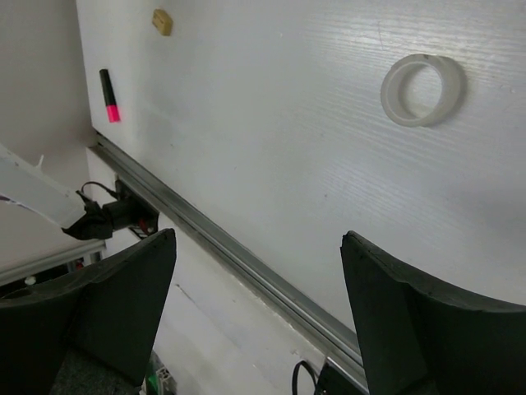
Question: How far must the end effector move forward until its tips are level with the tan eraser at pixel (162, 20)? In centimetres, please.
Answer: About 39.4 cm.

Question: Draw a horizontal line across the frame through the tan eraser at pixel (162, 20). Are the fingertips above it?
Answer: No.

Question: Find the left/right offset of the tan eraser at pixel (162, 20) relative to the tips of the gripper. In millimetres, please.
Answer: Left by 149 mm.

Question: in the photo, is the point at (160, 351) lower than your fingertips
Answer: Yes.

